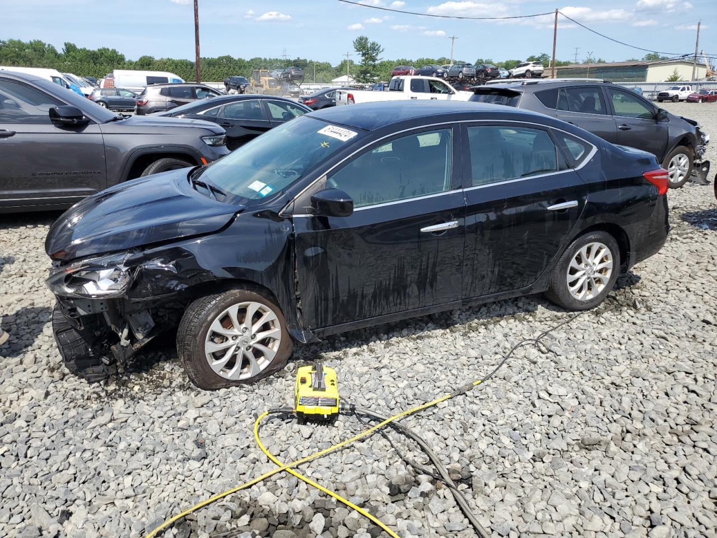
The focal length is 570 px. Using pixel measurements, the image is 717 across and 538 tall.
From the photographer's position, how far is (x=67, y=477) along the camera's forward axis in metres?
3.00

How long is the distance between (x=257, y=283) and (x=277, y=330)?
36 cm

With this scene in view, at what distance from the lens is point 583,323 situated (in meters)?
4.79

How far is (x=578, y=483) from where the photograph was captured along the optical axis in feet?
9.95

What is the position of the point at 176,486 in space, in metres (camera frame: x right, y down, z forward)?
(-0.94, 1.12, 2.97)

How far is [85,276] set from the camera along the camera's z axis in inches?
134

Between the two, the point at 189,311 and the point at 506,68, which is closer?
the point at 189,311

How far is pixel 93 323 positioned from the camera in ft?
11.9

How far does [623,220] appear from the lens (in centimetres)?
480

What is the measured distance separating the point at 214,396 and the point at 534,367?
2.24 meters

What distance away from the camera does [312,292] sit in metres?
3.75

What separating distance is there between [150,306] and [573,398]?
276cm

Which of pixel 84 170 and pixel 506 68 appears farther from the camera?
pixel 506 68

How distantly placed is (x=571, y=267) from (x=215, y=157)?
15.6 feet

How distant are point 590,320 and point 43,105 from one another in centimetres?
649

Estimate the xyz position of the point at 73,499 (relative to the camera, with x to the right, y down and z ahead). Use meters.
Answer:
(-1.42, 1.15, 2.86)

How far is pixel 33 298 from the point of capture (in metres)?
5.08

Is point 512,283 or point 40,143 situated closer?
point 512,283

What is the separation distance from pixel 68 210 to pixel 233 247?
1.60 meters

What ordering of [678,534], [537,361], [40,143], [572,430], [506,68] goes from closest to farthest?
[678,534] → [572,430] → [537,361] → [40,143] → [506,68]

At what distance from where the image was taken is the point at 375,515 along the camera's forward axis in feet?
9.22

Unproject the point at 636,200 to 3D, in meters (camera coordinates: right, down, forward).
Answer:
(2.35, -0.58, 4.84)

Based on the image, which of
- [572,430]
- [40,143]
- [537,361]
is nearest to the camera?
[572,430]
